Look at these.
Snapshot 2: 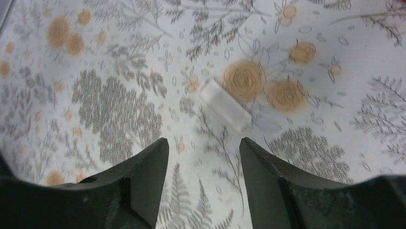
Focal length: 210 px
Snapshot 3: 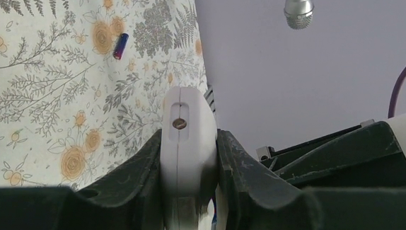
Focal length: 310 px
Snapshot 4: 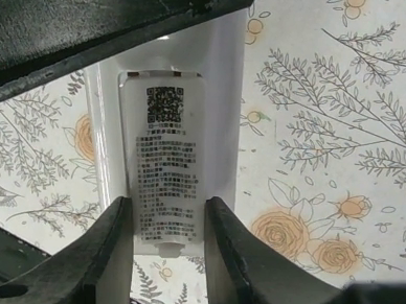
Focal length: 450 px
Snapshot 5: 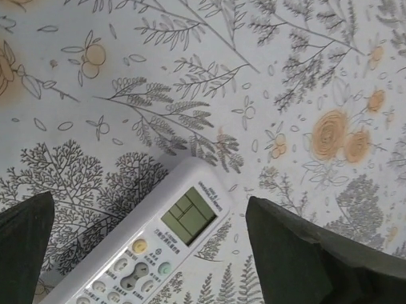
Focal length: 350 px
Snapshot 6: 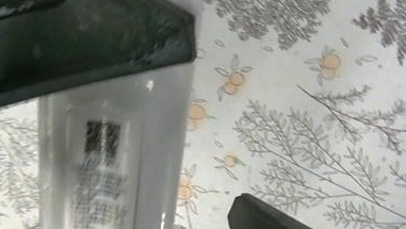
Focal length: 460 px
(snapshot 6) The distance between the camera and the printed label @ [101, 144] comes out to 5.5 inches.
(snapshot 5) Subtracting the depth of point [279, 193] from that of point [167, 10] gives -3.6 inches.
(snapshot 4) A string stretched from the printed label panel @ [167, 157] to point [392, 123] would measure 8.0 inches.
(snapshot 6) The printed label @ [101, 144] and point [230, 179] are 8.3 inches apart.
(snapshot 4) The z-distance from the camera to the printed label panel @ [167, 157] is 5.3 inches.
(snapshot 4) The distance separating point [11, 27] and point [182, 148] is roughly 2.2 inches.
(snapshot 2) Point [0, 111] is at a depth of 13.7 inches.
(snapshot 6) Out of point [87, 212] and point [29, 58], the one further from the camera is point [87, 212].
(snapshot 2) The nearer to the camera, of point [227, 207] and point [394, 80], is point [394, 80].
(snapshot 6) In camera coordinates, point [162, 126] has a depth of 5.5 inches.
